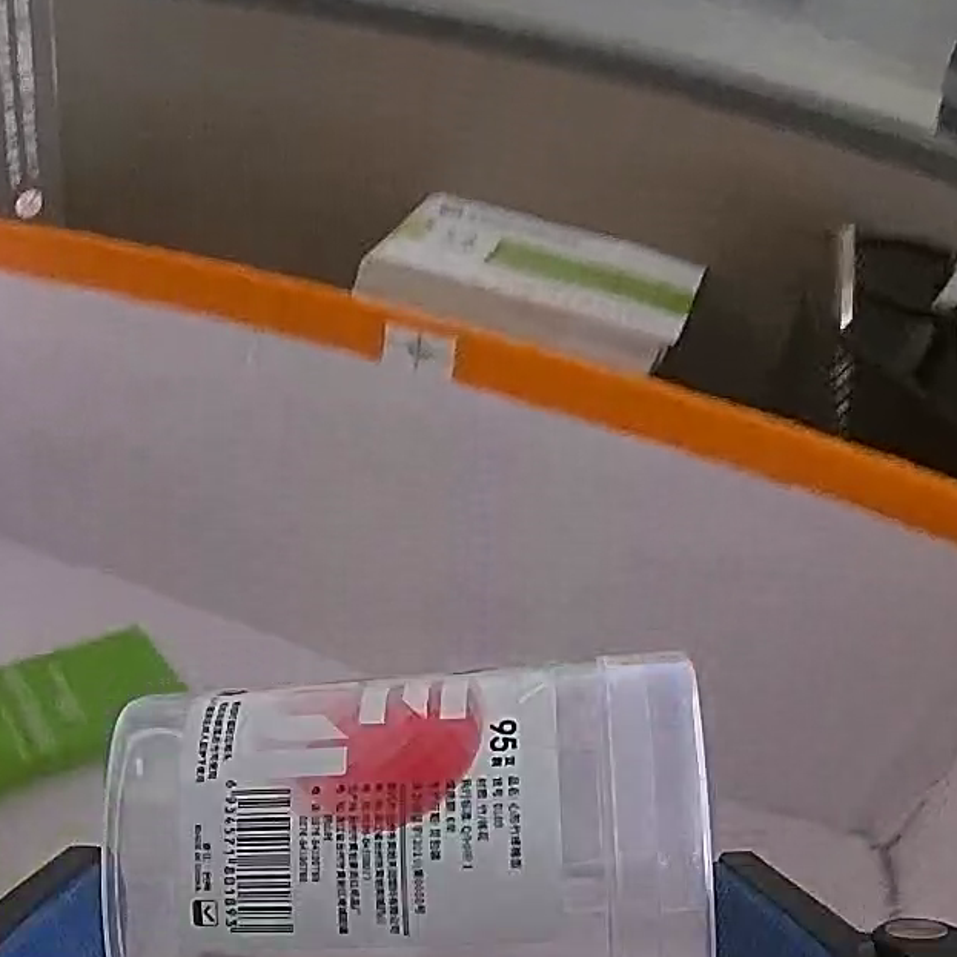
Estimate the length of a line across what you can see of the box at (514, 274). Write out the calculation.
Physical span ≈ 9.1 cm
Endpoints: (387, 238), (684, 323)
Apparent span = √((684 - 387)² + (323 - 238)²) = 309 px
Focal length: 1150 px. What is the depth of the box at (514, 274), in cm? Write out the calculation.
Depth = focal length · physical span / apparent span = 1150 · 9.1 / 309 = 33.9 cm
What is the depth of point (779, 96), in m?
0.30
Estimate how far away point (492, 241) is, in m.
0.33
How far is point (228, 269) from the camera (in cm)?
23.0
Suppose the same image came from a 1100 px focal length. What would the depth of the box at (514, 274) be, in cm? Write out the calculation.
Depth = focal length · physical span / apparent span = 1100 · 9.1 / 309 = 32.4 cm
